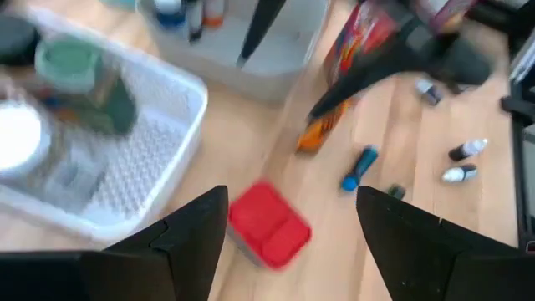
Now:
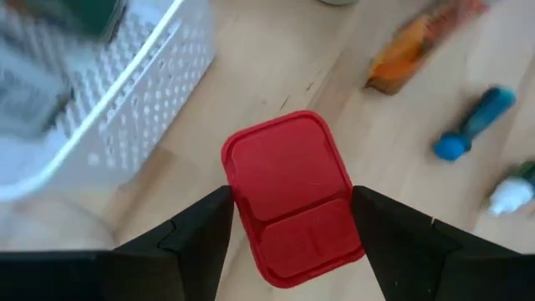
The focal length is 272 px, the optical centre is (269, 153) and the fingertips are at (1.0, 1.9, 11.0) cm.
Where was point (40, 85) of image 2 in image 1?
[91, 170]
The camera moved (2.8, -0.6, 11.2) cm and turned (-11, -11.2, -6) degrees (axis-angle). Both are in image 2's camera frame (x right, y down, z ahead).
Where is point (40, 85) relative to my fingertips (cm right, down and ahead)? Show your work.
Same point in image 1: (91, 170)
Lens distortion: small
Without the rotation = (91, 170) rotated by (11, 11.2, 6) degrees = (159, 104)
Parallax in x = 159 - 40 = 119 px
Pixels from centre = 159 - 269 = -110 px
Depth = (focal length · move right - pixels from centre · move ahead) / parallax = (272 · 2.8 - (-110) · 11.2) / 119 = (761.6 - (-1232)) / 119 = 1993.6 / 119 = 16.8 cm
Right of the camera ≈ -14.4 cm
Down from the camera ≈ -4.2 cm
Offset = (right, down, depth) - fingertips = (-14.4, -4.2, 16.8) - (1.0, 1.9, 11.0) = (-15.4, -6.1, 5.8) cm
Would closing now pinch that exact spot? no
